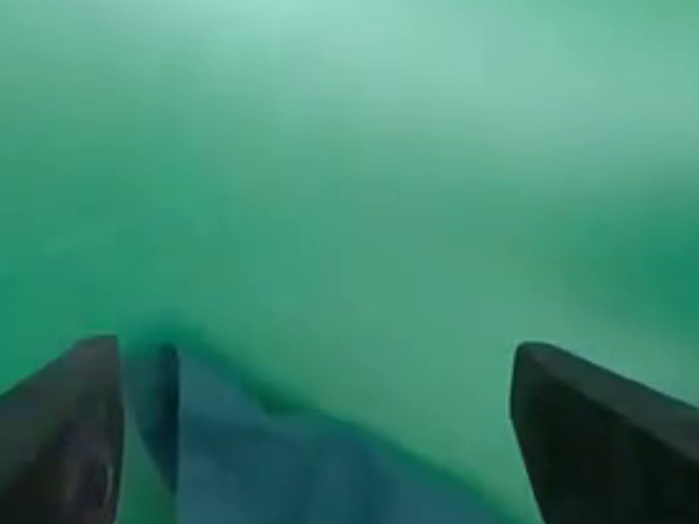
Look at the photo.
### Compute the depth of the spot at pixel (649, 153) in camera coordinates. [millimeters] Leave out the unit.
279

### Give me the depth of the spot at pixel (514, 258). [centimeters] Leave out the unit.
27

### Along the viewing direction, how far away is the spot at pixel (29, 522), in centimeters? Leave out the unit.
7

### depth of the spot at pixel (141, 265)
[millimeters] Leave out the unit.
244

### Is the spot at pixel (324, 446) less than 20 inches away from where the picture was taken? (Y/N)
Y

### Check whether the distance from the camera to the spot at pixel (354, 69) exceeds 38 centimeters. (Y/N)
N

